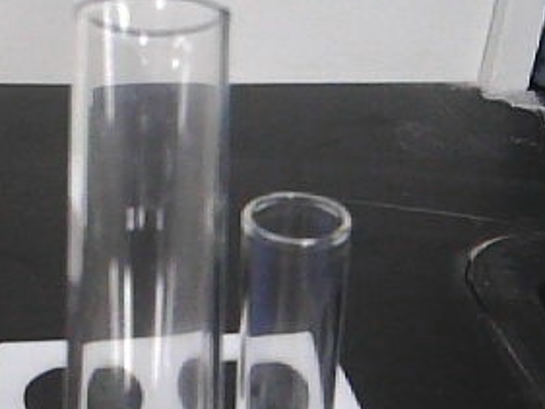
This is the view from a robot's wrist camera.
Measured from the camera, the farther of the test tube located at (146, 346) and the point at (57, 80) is the point at (57, 80).
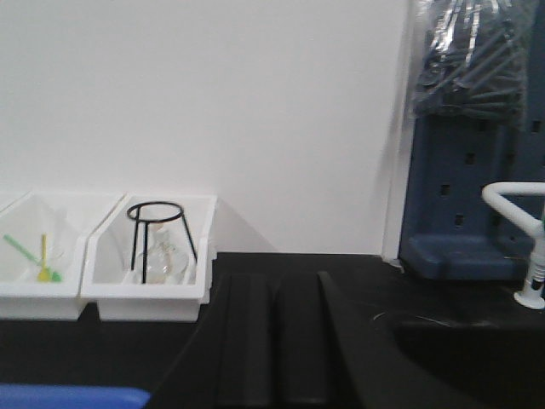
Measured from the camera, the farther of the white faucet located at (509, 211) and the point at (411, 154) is the point at (411, 154).
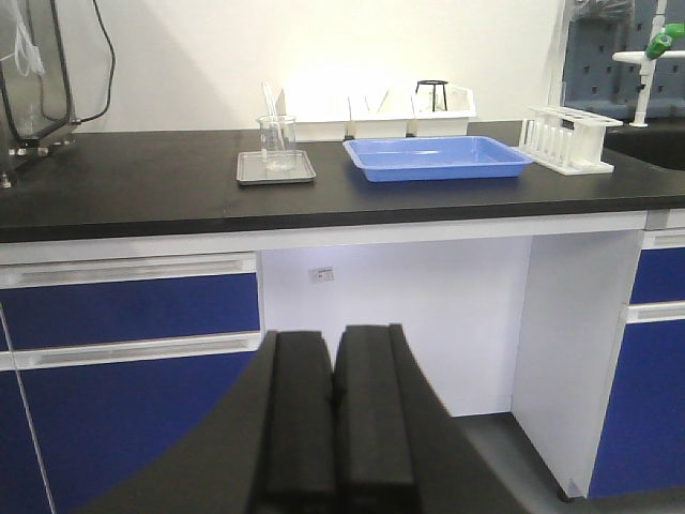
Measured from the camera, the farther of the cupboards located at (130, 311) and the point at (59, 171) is the point at (59, 171).
